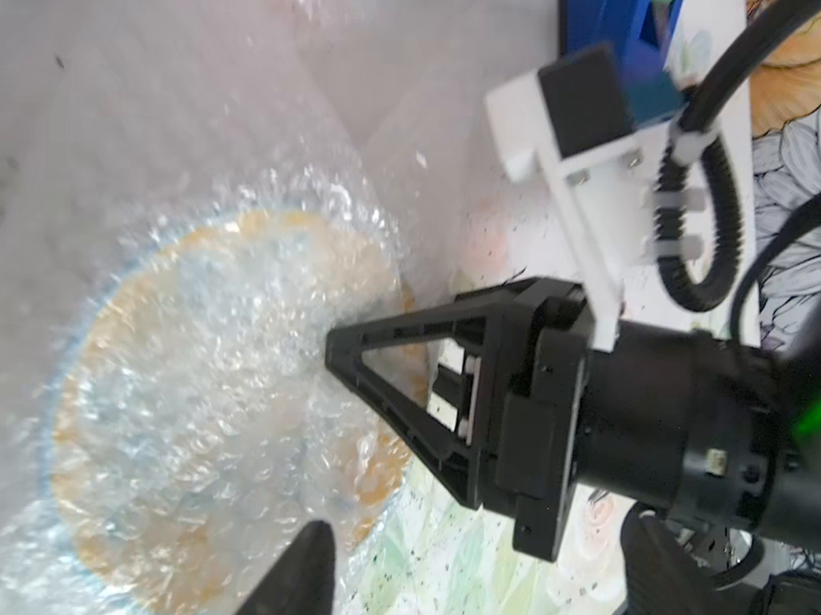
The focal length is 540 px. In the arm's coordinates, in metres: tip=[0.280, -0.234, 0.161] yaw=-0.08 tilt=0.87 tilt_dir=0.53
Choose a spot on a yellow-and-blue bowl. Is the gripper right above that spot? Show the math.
Yellow-and-blue bowl: at (229, 416)
Where the gripper would land: (230, 400)
Error right in the image ≈ -0.001 m
Error up in the image ≈ -0.005 m
Image right, in the arm's axes = (cos(yaw), sin(yaw)) = (cos(-0.08), sin(-0.08)) = (0.997, -0.080)
Image up, in the arm's axes = (-sin(yaw), cos(yaw)) = (0.080, 0.997)
Move = error right × image right + error up × image up = -0.001 × (0.997, -0.080) + (-0.005) × (0.080, 0.997) = (-0.001, -0.005) m
New position = tip + move = (0.280, -0.234) + (-0.001, -0.005) = (0.279, -0.239) m
Distance to move = √((-0.001)² + (-0.005)²) = 0.005 m
Lined up (within 0.02 m)? 0.005 < 0.02, so yes
